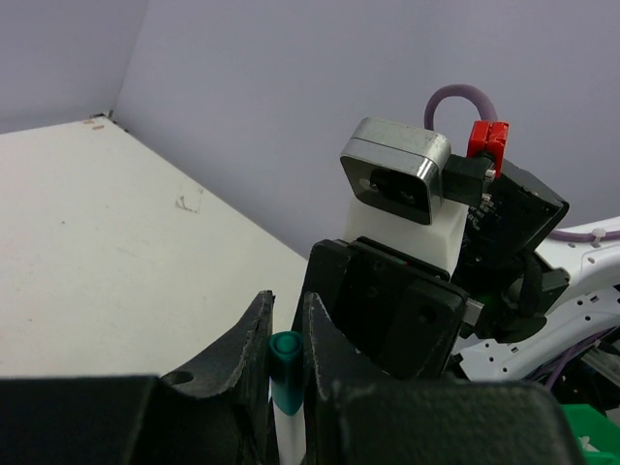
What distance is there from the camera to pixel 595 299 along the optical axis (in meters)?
0.41

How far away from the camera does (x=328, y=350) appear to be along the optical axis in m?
0.09

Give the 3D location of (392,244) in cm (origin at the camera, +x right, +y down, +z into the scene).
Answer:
(3.7, 0.4, 18.1)

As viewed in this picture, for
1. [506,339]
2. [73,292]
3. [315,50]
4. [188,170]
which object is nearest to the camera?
[506,339]

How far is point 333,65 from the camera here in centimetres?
66.5

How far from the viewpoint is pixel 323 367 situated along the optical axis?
0.257 ft

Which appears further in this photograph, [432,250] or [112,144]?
[112,144]

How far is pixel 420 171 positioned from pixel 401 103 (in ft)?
1.87

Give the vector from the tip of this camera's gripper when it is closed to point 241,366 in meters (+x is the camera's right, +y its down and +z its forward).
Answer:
(-0.007, 0.003, -0.070)

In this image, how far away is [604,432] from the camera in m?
0.75

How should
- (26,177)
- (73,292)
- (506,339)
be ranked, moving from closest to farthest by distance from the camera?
(506,339) → (73,292) → (26,177)

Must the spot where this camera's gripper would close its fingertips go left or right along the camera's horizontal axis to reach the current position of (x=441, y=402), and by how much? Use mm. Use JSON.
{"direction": "right", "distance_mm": 19}

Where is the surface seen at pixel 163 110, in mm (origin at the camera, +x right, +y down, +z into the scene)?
(-318, -260, 782)

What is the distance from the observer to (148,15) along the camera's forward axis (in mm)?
712

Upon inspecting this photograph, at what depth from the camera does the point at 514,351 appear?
1.501 ft

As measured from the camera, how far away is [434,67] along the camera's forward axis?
624mm

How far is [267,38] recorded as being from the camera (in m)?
0.67

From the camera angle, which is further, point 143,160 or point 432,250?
point 143,160

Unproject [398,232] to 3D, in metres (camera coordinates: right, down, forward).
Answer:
(0.039, -0.002, 0.178)

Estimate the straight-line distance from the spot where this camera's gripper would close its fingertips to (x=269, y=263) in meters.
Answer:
0.55

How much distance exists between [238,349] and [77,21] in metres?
0.72

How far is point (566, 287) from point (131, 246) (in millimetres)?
526

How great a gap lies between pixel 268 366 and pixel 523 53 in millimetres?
660

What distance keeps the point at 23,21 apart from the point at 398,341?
661 millimetres

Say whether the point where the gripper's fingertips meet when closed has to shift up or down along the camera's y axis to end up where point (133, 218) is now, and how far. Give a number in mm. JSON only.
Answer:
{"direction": "up", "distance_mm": 51}

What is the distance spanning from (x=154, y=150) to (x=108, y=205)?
0.28 meters

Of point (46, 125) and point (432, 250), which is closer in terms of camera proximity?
point (432, 250)
